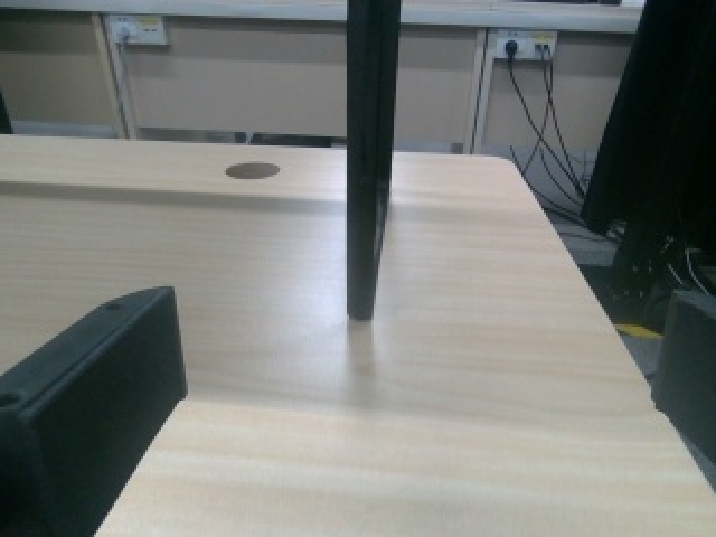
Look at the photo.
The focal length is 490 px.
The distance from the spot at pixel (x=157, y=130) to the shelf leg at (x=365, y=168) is 1623mm.
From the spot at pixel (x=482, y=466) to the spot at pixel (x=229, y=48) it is 1498mm.
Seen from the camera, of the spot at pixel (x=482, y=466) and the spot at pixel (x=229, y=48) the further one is the spot at pixel (x=229, y=48).
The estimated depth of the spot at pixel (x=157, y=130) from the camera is 1603mm.
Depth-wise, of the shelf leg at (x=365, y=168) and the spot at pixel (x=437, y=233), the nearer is the shelf leg at (x=365, y=168).
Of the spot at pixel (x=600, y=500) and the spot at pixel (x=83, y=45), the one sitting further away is the spot at pixel (x=83, y=45).
